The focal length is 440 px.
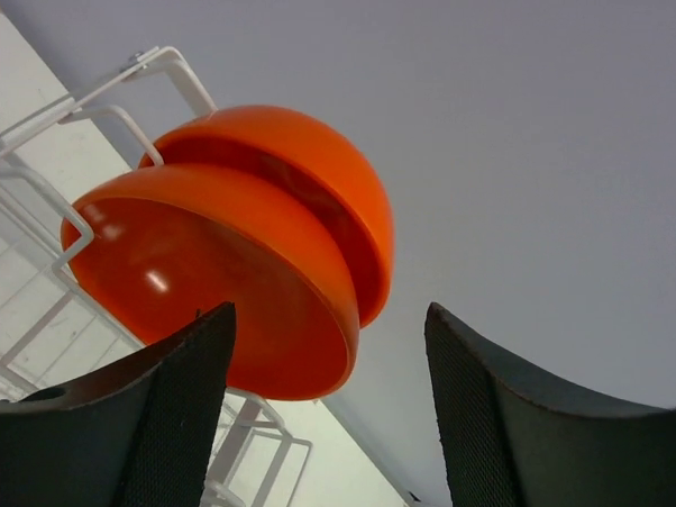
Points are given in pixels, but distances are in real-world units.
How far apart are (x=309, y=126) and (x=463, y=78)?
0.157 meters

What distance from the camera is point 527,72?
0.840 ft

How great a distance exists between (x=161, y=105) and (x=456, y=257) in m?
0.287

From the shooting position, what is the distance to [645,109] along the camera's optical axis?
24.7 cm

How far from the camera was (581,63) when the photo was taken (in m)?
0.243

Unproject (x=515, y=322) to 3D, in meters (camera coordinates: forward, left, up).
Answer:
(0.407, -0.169, -0.065)

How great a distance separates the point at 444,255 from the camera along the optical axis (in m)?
0.382

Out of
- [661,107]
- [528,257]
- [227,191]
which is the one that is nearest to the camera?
[227,191]

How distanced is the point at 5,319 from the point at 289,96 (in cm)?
27.5

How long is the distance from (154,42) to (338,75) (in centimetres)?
15.1

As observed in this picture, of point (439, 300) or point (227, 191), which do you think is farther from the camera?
point (439, 300)

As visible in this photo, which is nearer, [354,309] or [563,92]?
[354,309]

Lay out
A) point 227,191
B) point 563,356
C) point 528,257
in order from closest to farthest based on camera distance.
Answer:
point 227,191
point 528,257
point 563,356

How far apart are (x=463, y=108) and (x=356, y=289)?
0.177 metres

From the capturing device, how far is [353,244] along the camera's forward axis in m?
0.156

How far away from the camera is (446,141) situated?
306 mm

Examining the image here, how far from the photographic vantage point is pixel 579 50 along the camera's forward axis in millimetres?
238

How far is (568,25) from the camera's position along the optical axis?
0.763 ft

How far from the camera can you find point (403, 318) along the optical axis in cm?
46.7

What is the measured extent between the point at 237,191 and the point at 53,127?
33.4 cm

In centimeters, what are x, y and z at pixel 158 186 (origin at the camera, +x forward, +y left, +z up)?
(12.6, 5.1, 1.9)

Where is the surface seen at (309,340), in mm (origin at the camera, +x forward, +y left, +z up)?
(175, 11, -35)

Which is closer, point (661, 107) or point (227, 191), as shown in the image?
point (227, 191)
